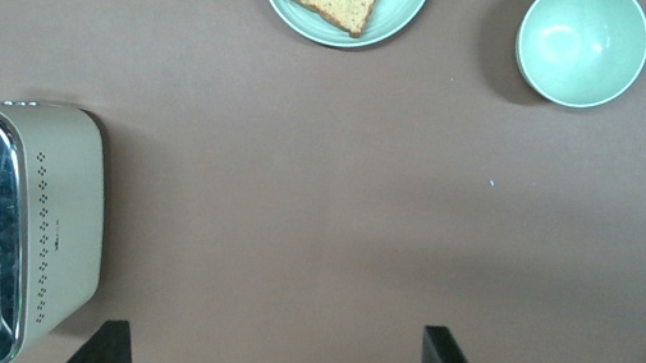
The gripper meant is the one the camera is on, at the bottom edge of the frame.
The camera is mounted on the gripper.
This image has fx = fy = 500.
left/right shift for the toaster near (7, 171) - 26cm left.
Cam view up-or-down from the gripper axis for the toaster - Up.
